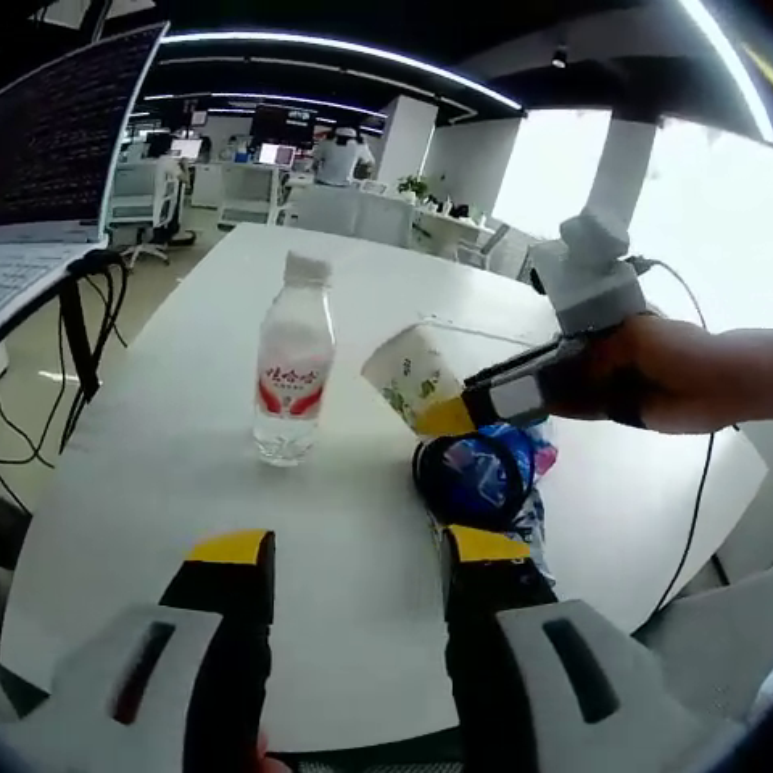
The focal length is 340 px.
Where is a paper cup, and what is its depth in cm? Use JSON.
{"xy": [408, 371], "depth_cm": 25.1}
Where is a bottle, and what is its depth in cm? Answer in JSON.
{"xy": [297, 338], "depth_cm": 21.1}
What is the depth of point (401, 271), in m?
0.856
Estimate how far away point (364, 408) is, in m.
0.371
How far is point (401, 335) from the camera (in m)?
0.252
